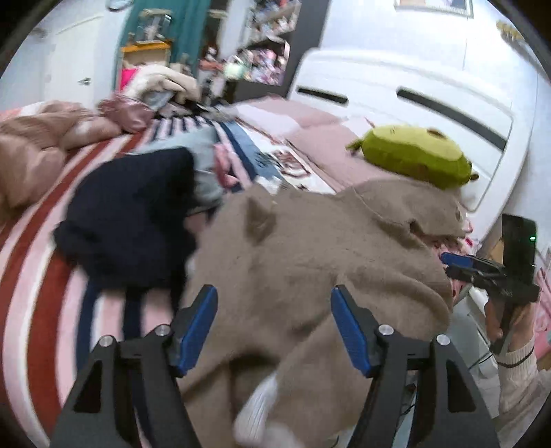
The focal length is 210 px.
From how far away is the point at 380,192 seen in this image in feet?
1.449

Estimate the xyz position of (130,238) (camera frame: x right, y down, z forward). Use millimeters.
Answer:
(-165, 7, 199)

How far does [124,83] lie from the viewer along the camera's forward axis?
1467 mm

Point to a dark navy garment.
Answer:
(131, 214)

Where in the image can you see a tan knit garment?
[310,262]

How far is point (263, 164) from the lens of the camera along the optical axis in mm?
640

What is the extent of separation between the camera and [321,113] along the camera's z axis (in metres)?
0.956

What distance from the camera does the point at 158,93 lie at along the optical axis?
120.0 cm

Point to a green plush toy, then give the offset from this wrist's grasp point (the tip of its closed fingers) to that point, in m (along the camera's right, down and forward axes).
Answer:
(413, 159), offset (0.373, -0.233, 0.323)

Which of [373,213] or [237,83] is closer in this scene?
[373,213]

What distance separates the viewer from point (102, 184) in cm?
24.4

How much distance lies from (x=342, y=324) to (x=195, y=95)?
201.7 centimetres

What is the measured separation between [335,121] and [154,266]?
100.3 cm

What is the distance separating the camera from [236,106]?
1.135 metres

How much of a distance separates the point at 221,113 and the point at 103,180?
0.993 meters

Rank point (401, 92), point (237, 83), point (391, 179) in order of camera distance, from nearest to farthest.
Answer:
point (391, 179)
point (401, 92)
point (237, 83)

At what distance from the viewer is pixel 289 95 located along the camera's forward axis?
1.333 metres

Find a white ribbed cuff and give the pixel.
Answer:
[258, 410]

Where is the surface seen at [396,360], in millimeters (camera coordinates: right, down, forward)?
(42, 44, 54)

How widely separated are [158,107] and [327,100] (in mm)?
1288

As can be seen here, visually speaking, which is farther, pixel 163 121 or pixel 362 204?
pixel 163 121
